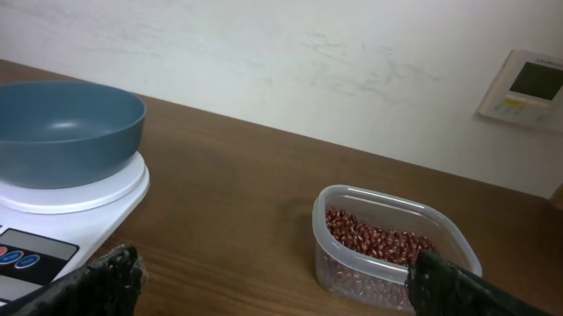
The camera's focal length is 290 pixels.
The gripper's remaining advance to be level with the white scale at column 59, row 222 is 14.5 centimeters.
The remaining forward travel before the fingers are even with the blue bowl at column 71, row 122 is 28.1 centimeters.
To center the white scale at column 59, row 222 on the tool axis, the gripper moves 20.9 centimeters left and 9.7 centimeters down.
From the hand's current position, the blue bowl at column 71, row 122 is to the left.
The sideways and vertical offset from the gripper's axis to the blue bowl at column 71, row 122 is 27.2 centimeters left and 4.1 centimeters down.
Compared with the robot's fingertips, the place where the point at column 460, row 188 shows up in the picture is higher.
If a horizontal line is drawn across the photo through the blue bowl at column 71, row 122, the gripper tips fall below it.
